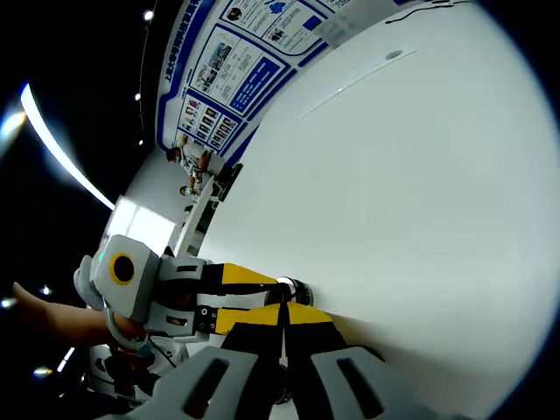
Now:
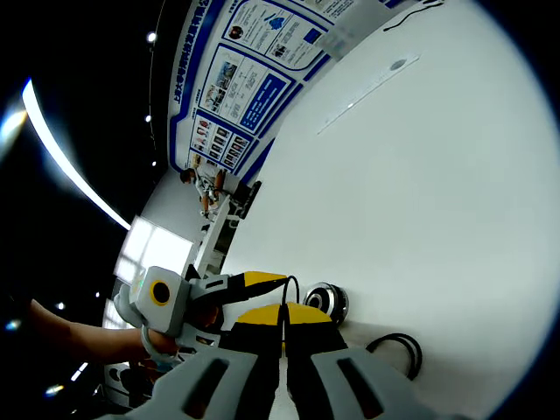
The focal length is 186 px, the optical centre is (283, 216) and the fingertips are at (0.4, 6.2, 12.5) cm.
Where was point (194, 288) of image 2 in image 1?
[164, 266]
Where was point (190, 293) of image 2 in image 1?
[158, 273]
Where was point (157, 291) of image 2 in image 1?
[119, 267]
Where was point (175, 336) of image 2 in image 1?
[142, 321]
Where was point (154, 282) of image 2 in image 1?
[116, 255]
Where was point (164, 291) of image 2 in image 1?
[127, 268]
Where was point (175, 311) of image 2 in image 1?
[140, 292]
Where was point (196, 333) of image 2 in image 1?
[166, 313]
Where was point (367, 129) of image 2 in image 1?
[352, 115]
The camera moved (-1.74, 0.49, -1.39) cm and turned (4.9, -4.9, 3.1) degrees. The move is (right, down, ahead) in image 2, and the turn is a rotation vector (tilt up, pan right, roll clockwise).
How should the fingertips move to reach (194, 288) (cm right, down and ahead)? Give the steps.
Match in image 1: (164, 266)
Lens distortion: too large to triangulate
Depth ≈ 19.6 cm
Right of the camera ≈ -10.9 cm
Down from the camera ≈ 8.8 cm
Offset = (right, down, depth) - fingertips = (-10.9, 8.8, 19.6) - (0.4, 6.2, 12.5) = (-11.3, 2.6, 7.1) cm
Would the fingertips close on that exact spot? no
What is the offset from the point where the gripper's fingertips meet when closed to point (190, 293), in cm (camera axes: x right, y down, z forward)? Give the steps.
Match in image 1: (158, 273)
Lens distortion: too large to triangulate
Depth ≈ 19.1 cm
Right of the camera ≈ -11.3 cm
Down from the camera ≈ 9.4 cm
Offset = (right, down, depth) - fingertips = (-11.3, 9.4, 19.1) - (0.4, 6.2, 12.5) = (-11.7, 3.2, 6.6) cm
Would the fingertips close on that exact spot? no
